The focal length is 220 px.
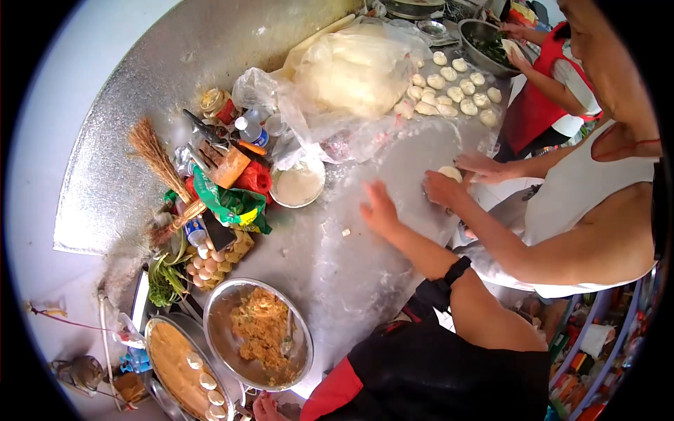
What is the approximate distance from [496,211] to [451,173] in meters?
0.334

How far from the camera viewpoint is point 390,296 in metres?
0.558

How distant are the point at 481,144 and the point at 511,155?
66.4cm

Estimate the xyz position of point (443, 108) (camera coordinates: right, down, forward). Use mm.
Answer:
(364, -362, 631)

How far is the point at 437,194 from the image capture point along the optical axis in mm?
529

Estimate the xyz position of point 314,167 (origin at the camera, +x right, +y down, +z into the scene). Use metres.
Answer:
(-0.074, -0.129, 0.614)

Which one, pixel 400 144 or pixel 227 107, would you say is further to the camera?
pixel 400 144

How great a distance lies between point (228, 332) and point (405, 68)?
1.163m

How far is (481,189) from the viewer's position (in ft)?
4.380

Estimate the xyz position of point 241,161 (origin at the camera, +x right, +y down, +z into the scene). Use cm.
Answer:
(-24.9, -12.8, 49.4)

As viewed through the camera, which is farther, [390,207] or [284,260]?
[284,260]

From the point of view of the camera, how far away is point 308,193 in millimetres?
617

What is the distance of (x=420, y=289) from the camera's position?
36.4 centimetres

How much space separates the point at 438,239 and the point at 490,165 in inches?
10.96

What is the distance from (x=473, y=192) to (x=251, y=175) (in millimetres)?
1553

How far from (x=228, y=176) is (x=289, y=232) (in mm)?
251

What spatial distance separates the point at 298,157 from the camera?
55.7 cm

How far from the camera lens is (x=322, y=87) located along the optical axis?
63.9 centimetres

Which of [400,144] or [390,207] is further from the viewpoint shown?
[400,144]

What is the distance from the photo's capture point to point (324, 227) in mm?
629

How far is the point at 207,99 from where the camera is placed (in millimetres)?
487
